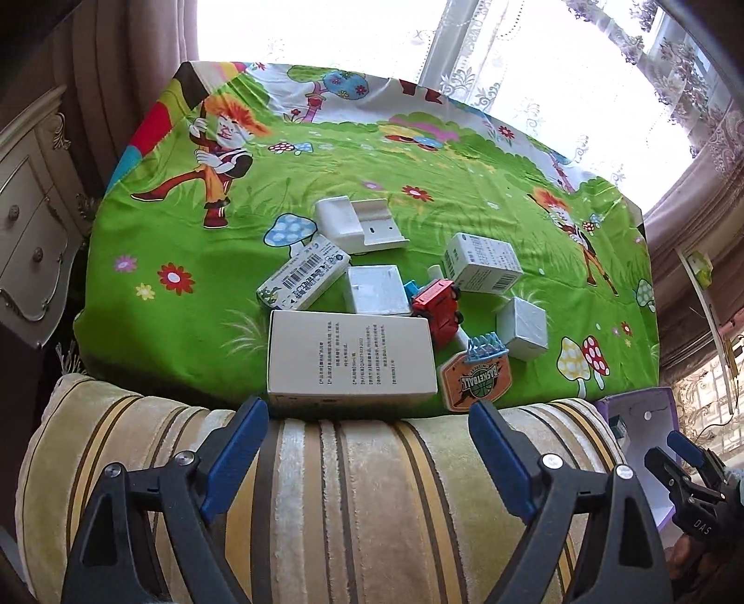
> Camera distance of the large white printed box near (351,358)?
Roughly 15.8 cm.
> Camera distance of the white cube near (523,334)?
Roughly 21.8 cm.
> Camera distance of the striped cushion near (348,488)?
Roughly 11.4 cm.
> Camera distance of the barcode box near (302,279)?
Roughly 20.7 cm.
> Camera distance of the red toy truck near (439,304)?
Roughly 19.7 cm.
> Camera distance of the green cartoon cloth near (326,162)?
Roughly 33.6 cm.
